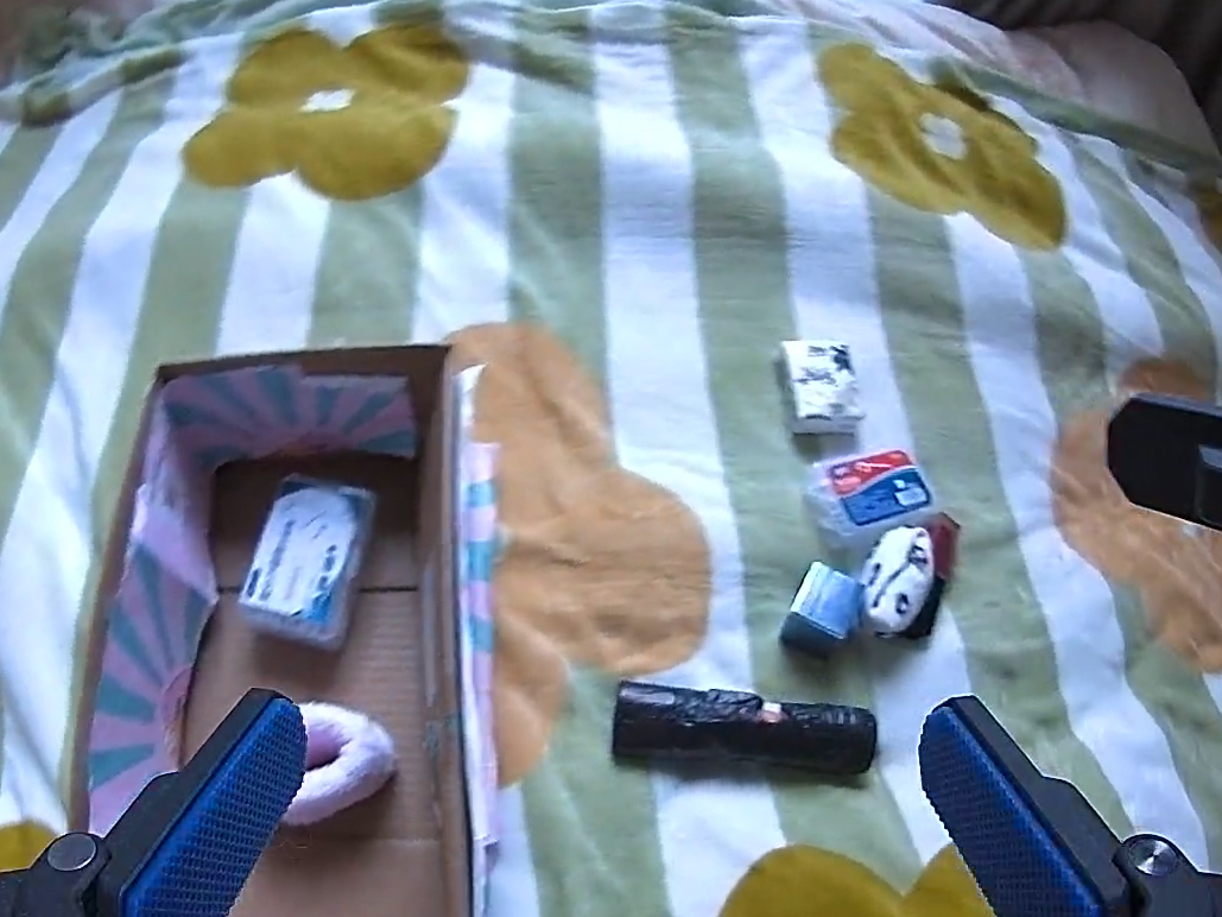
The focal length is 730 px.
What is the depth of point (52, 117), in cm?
53.5
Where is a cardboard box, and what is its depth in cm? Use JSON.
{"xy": [361, 909], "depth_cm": 30.4}
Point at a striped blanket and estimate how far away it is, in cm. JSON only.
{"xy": [612, 179], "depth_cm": 51.7}
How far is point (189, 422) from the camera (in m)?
0.363
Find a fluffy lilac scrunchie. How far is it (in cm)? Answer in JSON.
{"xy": [348, 748], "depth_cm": 30.3}
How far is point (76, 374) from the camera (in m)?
0.414
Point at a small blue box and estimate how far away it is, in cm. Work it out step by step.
Position in the image: (823, 614)
Opposite edges: (806, 652), (843, 572)
Span in pixels = √((843 - 806)² + (652 - 572)²) = 88 px
True span ≈ 5.0 cm
Distance from the camera = focal length · true span / span in pixels = 730 · 5.0 / 88 = 41.5 cm
